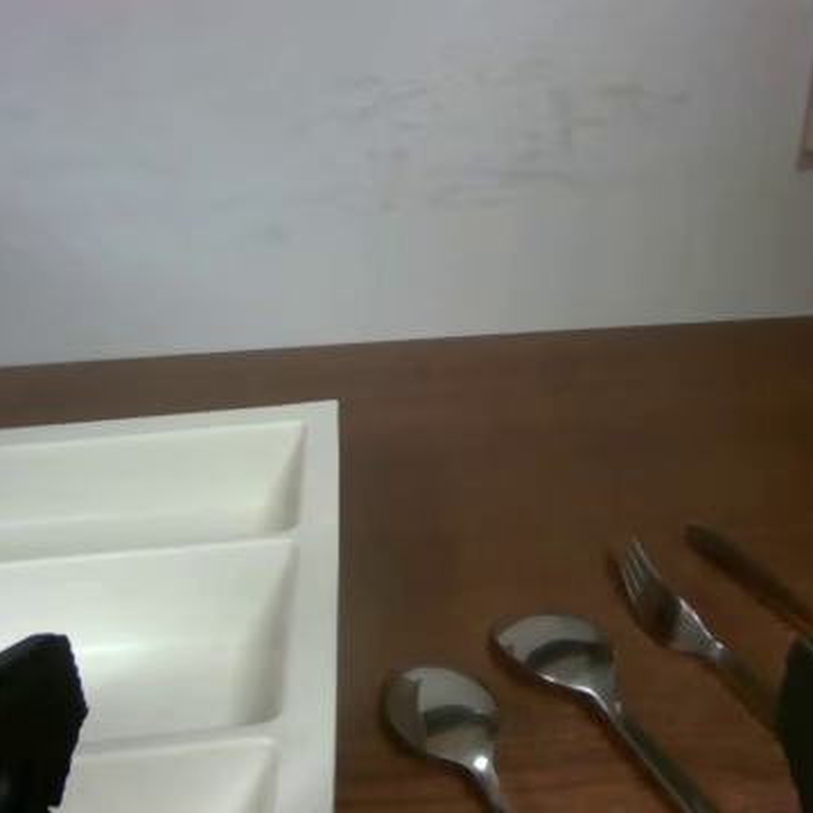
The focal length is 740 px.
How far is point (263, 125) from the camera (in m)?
0.536
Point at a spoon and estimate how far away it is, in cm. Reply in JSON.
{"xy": [439, 707], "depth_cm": 29.4}
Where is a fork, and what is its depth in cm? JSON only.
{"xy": [665, 617], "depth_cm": 33.0}
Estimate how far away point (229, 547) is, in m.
0.317
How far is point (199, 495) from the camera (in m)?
0.421
